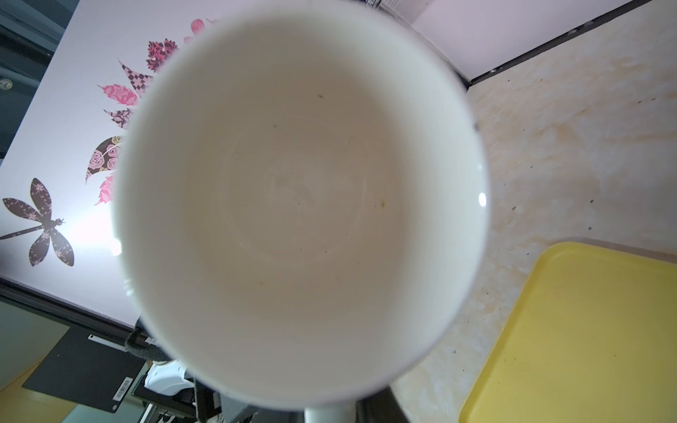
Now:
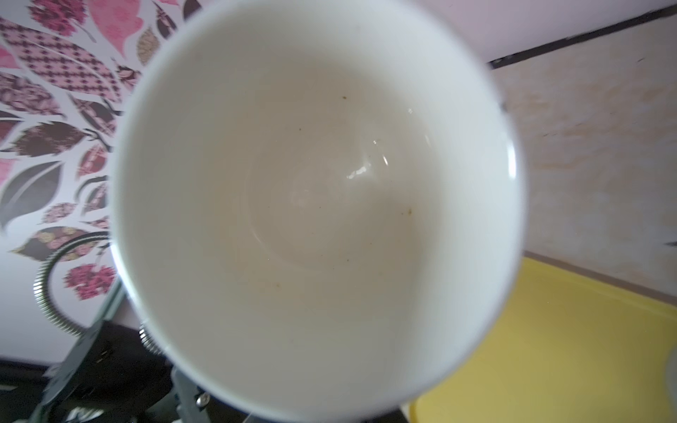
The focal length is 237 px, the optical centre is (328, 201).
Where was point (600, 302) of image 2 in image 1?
out of view
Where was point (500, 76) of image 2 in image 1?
[575, 46]
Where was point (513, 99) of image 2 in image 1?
[592, 68]
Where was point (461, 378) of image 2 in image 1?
[524, 395]
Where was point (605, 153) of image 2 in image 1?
out of view
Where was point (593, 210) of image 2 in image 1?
out of view
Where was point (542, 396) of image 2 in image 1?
out of view
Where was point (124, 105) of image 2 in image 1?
hidden
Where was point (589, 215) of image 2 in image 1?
out of view
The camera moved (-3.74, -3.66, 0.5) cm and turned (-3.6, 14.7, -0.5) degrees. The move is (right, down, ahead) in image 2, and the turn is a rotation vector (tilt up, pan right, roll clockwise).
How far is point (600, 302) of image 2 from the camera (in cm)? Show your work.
Same point in image 1: out of view, so can't triangulate
Depth ≈ 25.0 cm
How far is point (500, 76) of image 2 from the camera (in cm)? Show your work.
Same point in image 1: (575, 46)
Lens distortion: small, but non-square pixels can throw off triangulation
Depth ≈ 48.6 cm
